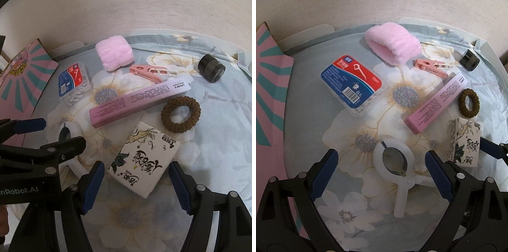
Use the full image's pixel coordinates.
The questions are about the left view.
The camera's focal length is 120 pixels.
The depth of the low table at column 235, row 126 is 95mm.
As the crow flies, the spot at pixel column 98, row 34 to the low table at column 235, row 126 is 249mm.
The depth of the spot at pixel column 83, row 38 minus the depth of the spot at pixel column 115, row 205 comes out to 80mm.
